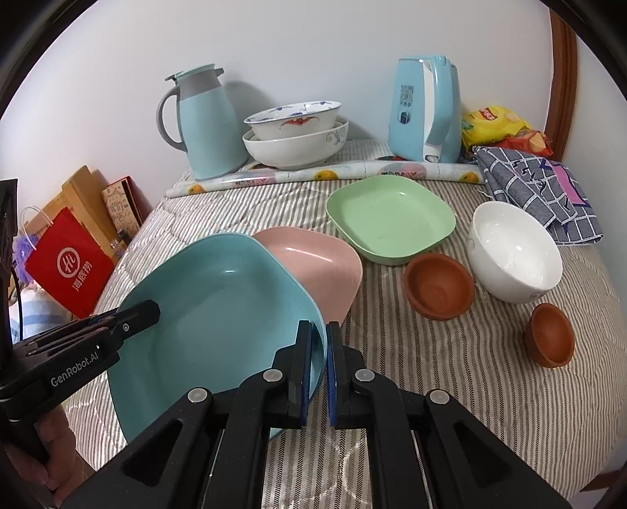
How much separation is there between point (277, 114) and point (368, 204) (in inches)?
12.02

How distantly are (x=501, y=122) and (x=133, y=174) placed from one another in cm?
100.1

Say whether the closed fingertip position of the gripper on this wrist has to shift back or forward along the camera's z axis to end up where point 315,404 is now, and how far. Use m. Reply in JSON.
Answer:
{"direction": "forward", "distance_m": 0.044}

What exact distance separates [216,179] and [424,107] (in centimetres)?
38.4

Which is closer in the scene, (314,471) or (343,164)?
(314,471)

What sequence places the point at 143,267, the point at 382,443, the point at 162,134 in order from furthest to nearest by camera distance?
the point at 162,134 > the point at 143,267 > the point at 382,443

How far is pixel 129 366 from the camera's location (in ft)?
0.360

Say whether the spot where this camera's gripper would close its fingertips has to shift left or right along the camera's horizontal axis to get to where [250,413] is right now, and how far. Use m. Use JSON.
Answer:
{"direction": "left", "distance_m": 0.020}

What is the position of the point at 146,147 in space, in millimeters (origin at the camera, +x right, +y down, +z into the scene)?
(-498, -346, 502)

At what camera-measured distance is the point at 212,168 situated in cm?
42.2

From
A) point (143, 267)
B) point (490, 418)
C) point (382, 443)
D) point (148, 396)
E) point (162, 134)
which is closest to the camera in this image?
point (382, 443)

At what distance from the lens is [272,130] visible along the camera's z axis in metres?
0.335

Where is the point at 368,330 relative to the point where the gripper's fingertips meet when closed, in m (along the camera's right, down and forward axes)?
(0.045, 0.021, 0.083)

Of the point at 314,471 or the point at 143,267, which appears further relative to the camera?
the point at 143,267

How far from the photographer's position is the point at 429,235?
277mm

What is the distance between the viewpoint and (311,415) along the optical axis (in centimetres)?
16.7

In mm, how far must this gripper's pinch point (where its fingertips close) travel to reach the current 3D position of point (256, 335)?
37

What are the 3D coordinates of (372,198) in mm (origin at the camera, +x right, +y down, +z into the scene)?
(76, -95, 323)

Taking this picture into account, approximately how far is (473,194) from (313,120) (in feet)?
0.928

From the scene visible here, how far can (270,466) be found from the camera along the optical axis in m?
0.141

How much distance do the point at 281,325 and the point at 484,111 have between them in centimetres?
57.5

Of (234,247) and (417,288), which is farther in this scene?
(417,288)

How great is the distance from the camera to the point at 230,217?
1.141 feet

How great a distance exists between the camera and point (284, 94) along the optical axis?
16.69 inches

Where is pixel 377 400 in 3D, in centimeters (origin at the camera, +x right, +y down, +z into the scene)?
(1.8, 4.0, 6.2)

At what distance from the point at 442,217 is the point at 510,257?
102mm

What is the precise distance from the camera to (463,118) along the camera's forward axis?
0.375 metres
